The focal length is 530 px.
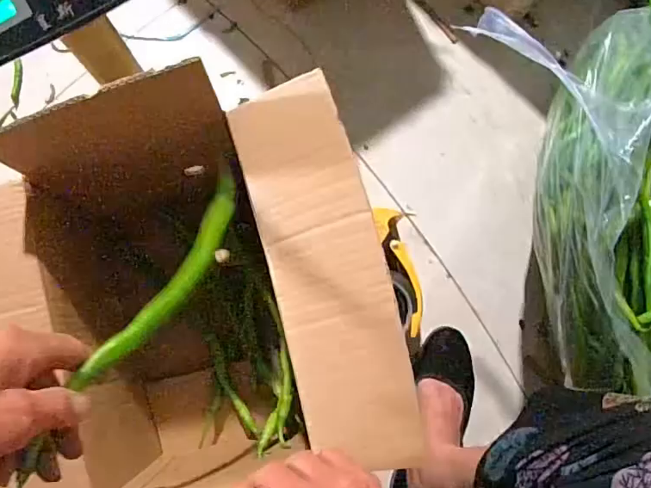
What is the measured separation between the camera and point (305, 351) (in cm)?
36.7

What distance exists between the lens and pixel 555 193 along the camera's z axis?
1.706 feet

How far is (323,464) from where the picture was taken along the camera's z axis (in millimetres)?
306

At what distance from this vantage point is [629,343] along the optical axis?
0.405m

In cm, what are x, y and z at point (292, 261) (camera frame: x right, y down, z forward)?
(-2.3, 1.3, 37.6)

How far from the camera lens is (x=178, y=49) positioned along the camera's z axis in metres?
0.736

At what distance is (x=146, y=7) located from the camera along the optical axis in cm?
75.2

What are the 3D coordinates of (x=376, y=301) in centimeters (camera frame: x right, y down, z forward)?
(3.4, 3.7, 35.2)

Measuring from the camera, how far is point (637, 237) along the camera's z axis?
440 mm

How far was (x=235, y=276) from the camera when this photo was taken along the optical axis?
0.569m

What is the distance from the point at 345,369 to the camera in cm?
35.1
